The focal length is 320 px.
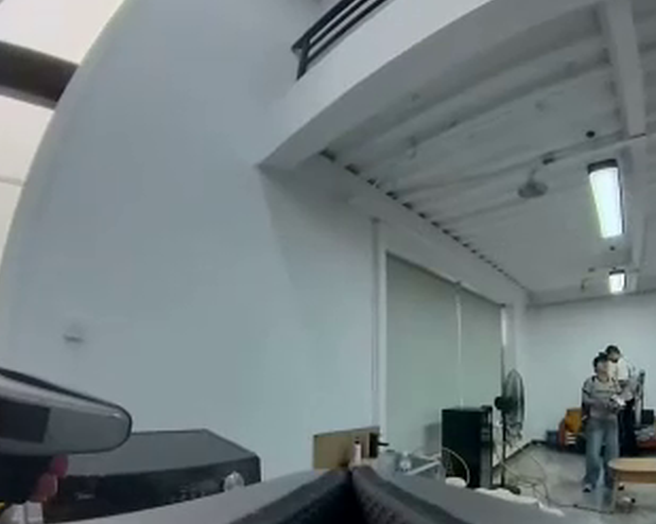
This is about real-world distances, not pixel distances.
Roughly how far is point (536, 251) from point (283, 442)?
152.23 inches

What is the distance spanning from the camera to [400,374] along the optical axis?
9.637 ft

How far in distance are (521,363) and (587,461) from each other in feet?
8.696

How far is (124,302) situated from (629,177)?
3.615 meters

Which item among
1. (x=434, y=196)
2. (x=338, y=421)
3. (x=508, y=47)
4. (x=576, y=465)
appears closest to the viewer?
(x=508, y=47)

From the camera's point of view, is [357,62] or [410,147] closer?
[357,62]

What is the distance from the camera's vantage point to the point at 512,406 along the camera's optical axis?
3195 millimetres

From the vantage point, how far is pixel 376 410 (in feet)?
7.801

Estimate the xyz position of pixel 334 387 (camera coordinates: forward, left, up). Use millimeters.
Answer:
(2170, -39, -892)

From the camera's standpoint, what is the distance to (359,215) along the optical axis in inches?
110.71

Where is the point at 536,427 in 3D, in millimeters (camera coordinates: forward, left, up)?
(4607, -3754, -2916)

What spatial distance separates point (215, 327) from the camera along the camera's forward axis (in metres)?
1.710

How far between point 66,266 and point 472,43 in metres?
2.046

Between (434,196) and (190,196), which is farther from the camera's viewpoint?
(434,196)

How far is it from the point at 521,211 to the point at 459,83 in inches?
69.96

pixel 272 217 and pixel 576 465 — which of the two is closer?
pixel 272 217

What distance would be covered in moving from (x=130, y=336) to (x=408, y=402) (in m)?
2.572

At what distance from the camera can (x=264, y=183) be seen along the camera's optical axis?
7.140 feet

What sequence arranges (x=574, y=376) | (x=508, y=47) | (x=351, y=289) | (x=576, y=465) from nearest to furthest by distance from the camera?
(x=508, y=47) < (x=351, y=289) < (x=576, y=465) < (x=574, y=376)

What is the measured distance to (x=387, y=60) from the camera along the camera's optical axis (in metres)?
1.370

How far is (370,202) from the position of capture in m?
2.758

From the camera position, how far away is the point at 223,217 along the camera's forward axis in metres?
1.917

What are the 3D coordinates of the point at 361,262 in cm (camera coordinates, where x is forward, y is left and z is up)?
(269.6, -28.6, 0.3)
